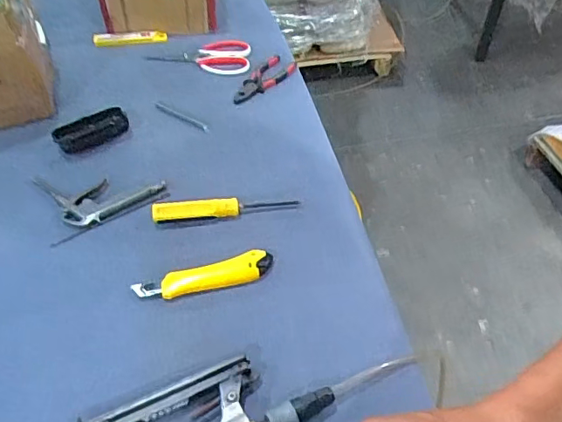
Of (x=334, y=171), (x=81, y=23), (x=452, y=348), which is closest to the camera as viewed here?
(x=334, y=171)

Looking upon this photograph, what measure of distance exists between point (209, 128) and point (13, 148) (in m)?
0.298

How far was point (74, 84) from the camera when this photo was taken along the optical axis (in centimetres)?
87.3

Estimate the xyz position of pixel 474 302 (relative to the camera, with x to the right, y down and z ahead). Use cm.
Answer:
(54.7, 26.0, 145.0)

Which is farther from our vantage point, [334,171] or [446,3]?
[446,3]

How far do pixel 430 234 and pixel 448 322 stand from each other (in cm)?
30.3

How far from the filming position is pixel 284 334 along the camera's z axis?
1.917 ft

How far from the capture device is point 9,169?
2.477 feet

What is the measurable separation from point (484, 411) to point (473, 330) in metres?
1.172

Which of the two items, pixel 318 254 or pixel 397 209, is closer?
pixel 318 254

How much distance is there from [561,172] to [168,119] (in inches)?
52.49

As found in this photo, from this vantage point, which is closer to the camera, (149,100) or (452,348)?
(149,100)

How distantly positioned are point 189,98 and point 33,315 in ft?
1.410

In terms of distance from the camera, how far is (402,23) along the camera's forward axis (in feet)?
7.463

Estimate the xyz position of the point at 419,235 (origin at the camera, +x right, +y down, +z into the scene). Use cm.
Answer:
(43.3, 7.8, 160.5)

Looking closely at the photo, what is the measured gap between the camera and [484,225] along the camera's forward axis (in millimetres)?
1626

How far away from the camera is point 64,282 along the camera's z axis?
2.091 ft

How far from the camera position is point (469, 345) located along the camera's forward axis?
1.370 m

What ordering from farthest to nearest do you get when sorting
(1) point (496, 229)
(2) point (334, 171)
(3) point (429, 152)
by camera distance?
(3) point (429, 152) → (1) point (496, 229) → (2) point (334, 171)

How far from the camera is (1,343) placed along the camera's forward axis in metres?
0.588

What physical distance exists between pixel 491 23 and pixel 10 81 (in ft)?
5.724

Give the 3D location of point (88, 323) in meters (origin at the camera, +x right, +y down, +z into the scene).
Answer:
(-0.227, 0.134, 0.606)

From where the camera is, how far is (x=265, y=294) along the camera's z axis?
61.5 cm
